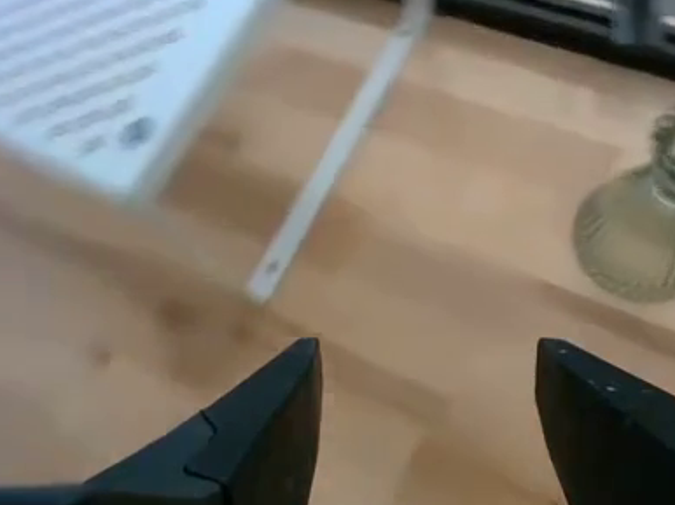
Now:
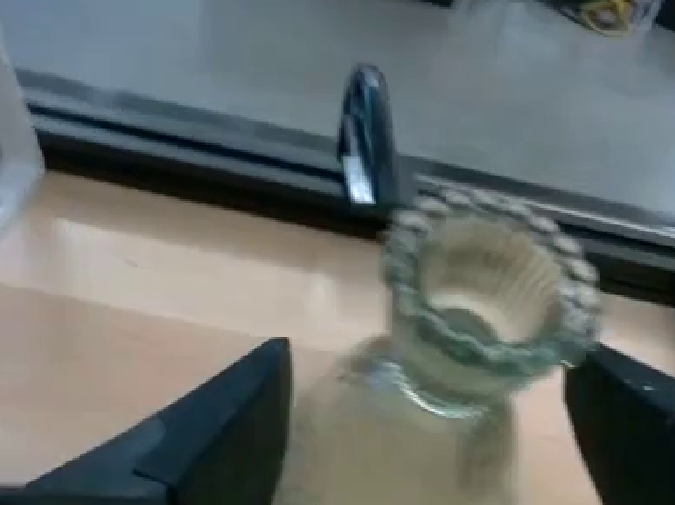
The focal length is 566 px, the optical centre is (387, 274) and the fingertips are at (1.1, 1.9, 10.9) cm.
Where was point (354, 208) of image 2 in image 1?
[619, 47]
